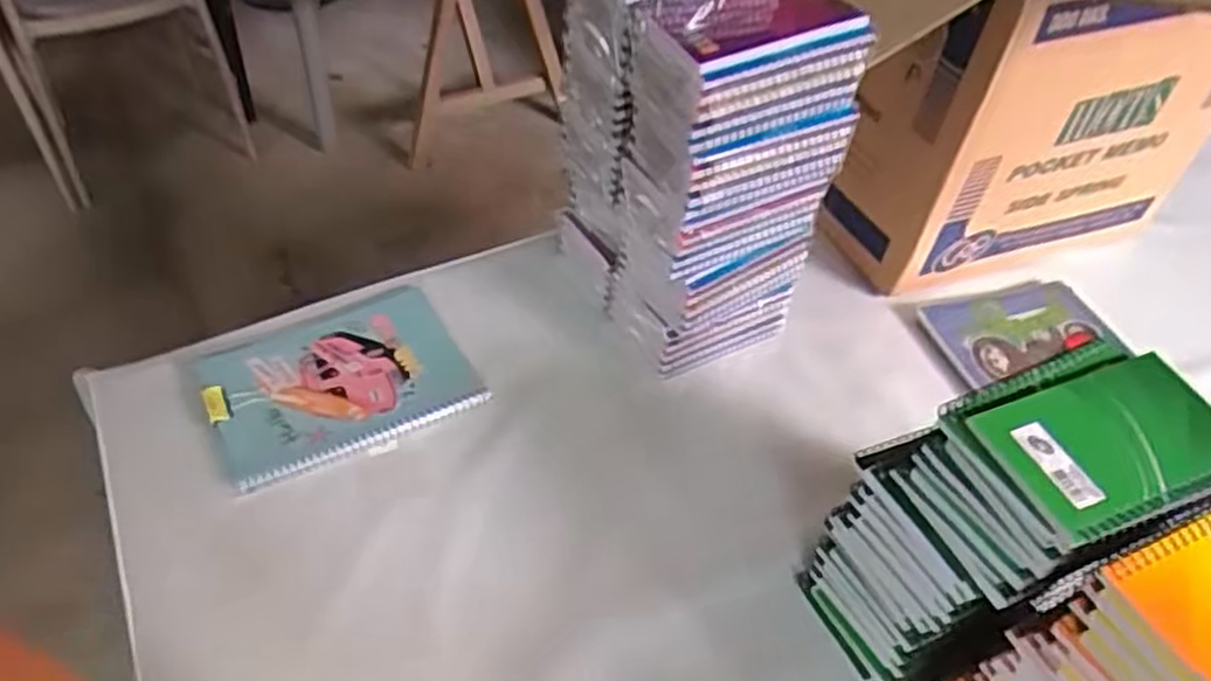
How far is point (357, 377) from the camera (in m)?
0.718
